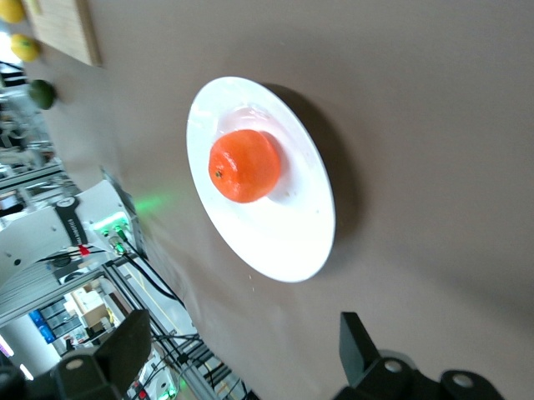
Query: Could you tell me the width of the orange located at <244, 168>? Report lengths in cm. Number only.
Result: 6.9
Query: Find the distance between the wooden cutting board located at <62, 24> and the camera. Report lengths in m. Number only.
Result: 0.628
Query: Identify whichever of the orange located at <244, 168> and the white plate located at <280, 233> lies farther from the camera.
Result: white plate
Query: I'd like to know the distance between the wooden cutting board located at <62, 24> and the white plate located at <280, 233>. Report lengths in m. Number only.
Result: 0.631
